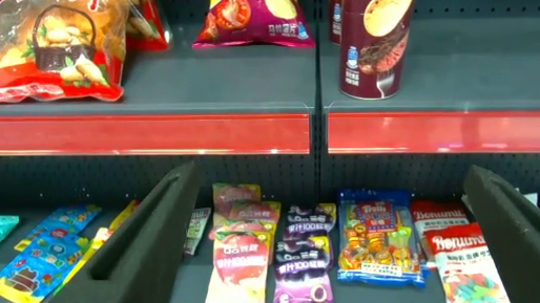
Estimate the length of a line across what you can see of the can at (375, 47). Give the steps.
Real size: about 6.2 cm
Edge pixels: (341, 45), (406, 49)
Size in the image = sqrt((406 - 341)^2 + (49 - 45)^2) = 65 px
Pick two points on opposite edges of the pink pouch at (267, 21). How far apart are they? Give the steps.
Real size: about 13.7 cm
Edge pixels: (205, 22), (304, 21)
Size in the image = sqrt((304 - 205)^2 + (22 - 21)^2) = 99 px
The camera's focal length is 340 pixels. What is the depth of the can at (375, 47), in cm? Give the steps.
Depth = focal length * real size / size in the image = 340 * 6.2 / 65 = 32.4 cm
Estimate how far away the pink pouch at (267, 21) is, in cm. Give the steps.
Depth = focal length * real size / size in the image = 340 * 13.7 / 99 = 47.1 cm
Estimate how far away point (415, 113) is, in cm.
32.4
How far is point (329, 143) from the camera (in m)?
0.339
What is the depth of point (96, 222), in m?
0.785
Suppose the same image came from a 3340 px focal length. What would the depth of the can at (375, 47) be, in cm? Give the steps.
Depth = focal length * real size / size in the image = 3340 * 6.2 / 65 = 318.6 cm
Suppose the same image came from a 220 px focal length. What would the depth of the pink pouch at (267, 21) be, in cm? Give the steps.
Depth = focal length * real size / size in the image = 220 * 13.7 / 99 = 30.4 cm
